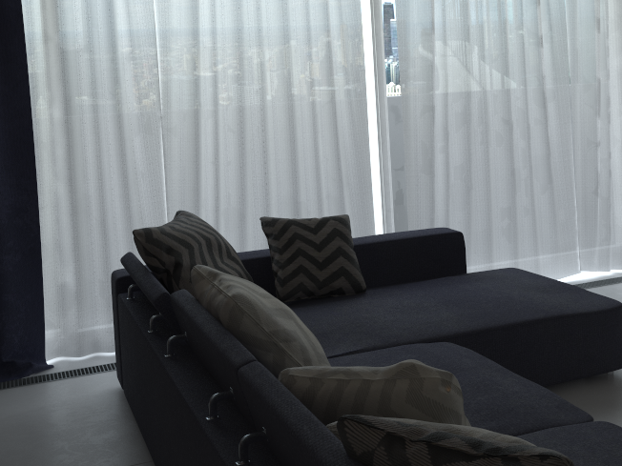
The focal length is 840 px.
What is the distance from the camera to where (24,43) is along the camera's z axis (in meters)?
3.81

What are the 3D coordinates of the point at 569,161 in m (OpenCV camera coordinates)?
(1.53, -0.42, 4.93)

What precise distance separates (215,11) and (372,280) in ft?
5.05

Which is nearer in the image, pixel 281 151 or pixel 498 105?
pixel 281 151

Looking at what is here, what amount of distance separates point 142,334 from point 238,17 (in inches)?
74.4

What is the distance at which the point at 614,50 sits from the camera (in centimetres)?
498

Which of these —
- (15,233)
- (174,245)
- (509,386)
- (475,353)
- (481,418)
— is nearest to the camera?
(481,418)

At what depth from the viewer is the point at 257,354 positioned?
2.31 meters

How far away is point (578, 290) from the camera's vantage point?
3650 millimetres

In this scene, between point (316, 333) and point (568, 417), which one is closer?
point (568, 417)

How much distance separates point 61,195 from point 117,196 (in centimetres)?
26

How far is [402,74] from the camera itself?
177 inches

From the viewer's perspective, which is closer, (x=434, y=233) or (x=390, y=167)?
(x=434, y=233)

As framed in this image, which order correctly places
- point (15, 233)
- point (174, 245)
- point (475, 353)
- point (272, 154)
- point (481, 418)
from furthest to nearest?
point (272, 154), point (15, 233), point (174, 245), point (475, 353), point (481, 418)

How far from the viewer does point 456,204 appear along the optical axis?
474cm

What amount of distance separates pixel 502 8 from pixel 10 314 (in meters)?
3.00

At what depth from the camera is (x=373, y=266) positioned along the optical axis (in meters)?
3.92

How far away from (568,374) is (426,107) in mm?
1759

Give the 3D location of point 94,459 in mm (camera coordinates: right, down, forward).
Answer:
(-732, 760, 3043)

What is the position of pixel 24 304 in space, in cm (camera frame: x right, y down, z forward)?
(-131, 32, 400)

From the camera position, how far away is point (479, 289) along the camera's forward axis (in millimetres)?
3649

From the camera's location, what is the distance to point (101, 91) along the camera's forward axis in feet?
13.3

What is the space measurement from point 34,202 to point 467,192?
2273mm
